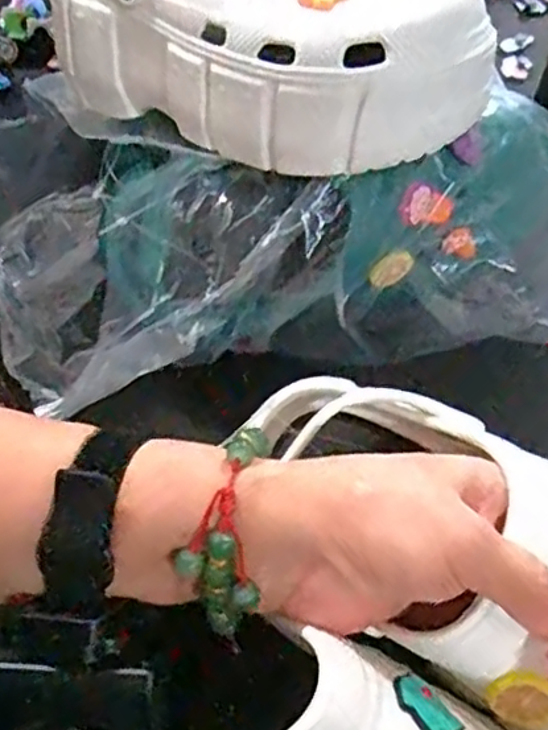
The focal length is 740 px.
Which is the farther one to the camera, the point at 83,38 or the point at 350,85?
the point at 83,38

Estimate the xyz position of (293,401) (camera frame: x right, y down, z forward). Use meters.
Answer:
(0.009, 0.017, 0.351)

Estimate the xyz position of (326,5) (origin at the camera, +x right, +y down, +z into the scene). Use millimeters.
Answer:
(23, -156, 319)

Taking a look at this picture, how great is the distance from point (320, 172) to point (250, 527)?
0.176 metres

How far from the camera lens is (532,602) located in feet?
0.870

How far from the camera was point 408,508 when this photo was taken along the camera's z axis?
25.2 cm

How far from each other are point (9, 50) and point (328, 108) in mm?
429

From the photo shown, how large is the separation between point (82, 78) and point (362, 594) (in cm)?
32.9

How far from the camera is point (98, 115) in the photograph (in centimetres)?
44.1

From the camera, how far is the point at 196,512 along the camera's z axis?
0.263m

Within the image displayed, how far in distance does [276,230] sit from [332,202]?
3.0 centimetres

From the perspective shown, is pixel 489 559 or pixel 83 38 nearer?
pixel 489 559

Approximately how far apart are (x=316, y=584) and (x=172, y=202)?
0.209m

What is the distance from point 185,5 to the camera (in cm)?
34.9

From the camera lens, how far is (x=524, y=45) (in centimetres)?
64.6

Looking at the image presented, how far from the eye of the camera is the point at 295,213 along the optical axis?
358 millimetres

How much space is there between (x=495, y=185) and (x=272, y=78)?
5.64 inches

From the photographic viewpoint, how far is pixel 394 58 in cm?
31.3

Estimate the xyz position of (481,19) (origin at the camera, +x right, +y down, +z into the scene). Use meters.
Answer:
(0.090, -0.152, 0.328)

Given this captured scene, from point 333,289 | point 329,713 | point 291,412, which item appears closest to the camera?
point 329,713

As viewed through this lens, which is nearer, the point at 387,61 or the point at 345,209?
the point at 387,61

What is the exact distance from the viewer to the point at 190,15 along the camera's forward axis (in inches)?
13.65

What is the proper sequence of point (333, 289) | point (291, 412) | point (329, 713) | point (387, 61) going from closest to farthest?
point (329, 713)
point (387, 61)
point (291, 412)
point (333, 289)
